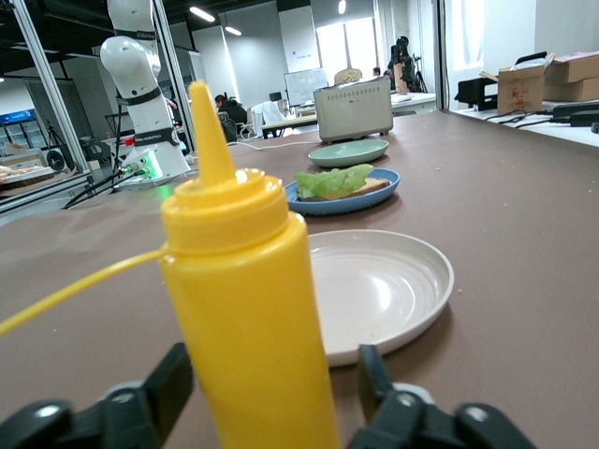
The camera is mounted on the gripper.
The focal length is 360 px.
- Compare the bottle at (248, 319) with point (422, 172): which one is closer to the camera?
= bottle at (248, 319)
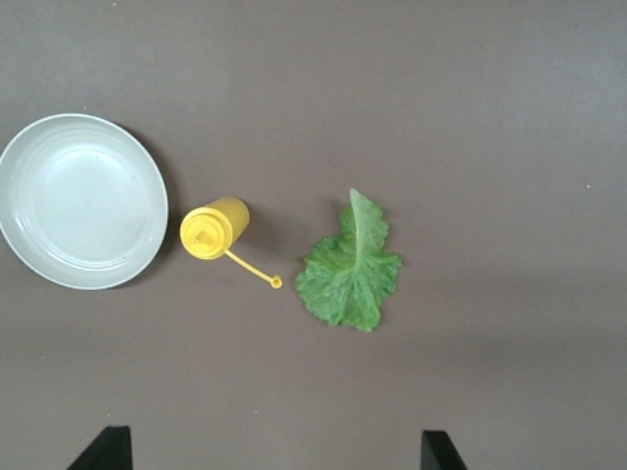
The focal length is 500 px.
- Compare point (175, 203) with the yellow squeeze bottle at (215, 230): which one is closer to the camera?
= yellow squeeze bottle at (215, 230)
